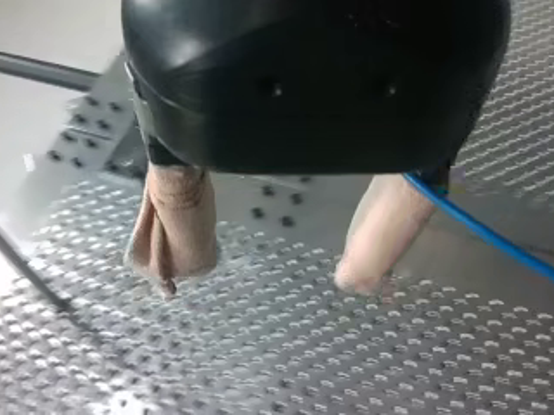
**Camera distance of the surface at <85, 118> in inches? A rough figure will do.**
about 24 inches

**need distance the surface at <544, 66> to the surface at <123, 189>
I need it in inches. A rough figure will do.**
about 20 inches

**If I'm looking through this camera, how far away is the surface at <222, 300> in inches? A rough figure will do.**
about 19 inches

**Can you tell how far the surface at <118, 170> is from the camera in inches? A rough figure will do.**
about 22 inches

